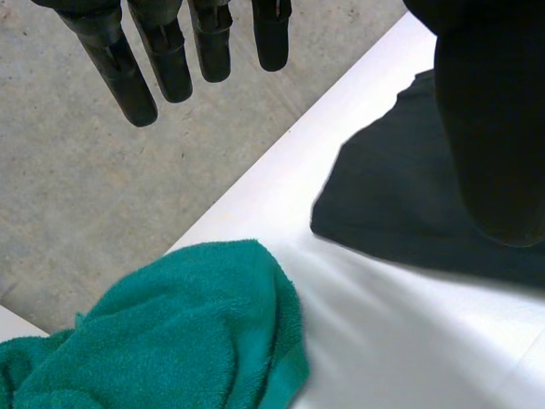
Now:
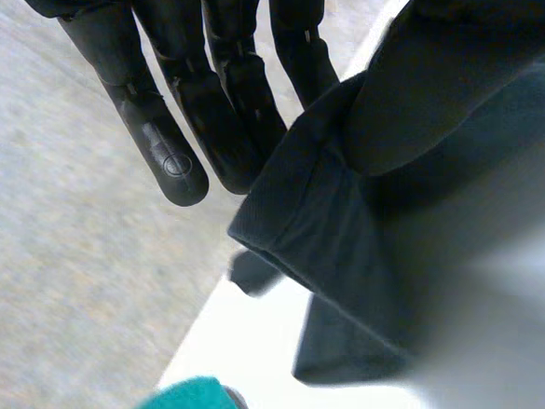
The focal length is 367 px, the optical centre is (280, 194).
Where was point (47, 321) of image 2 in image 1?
[64, 171]
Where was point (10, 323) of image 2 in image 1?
[27, 162]
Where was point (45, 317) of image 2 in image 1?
[62, 166]
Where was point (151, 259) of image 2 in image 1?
[176, 139]
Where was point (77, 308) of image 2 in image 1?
[95, 167]
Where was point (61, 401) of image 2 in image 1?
[63, 250]
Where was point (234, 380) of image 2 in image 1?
hidden
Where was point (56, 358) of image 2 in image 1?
[65, 209]
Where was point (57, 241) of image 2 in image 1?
[88, 93]
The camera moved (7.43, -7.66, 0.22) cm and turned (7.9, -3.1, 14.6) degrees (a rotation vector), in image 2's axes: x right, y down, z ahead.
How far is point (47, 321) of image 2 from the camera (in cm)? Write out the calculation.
In image 1: (64, 171)
Lens distortion: small
With the camera's turn undone = (64, 171) rotated by (-7.9, 3.1, -14.6) degrees = (95, 273)
Disparity in x = 95 - 47 = 48 px
Pixels from centre = 95 - 280 = -185 px
Depth = (focal length * move right - pixels from centre * move ahead) / disparity = (367 * 7.43 - (-185) * 0.22) / 48 = (2726.81 - (-40.7)) / 48 = 2767.51 / 48 = 57.7 cm
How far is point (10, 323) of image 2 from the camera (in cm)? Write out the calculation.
In image 1: (27, 162)
Lens distortion: small
With the camera's turn undone = (27, 162) rotated by (-7.9, 3.1, -14.6) degrees = (59, 273)
Disparity in y = 273 - 323 = -50 px
Pixels from centre = 273 - 194 = 79 px
Depth = (focal length * move down - pixels from centre * move ahead) / disparity = (367 * (-7.66) - 79 * 0.22) / (-50) = (-2811.22 - 17.38) / (-50) = -2828.6 / (-50) = 56.6 cm
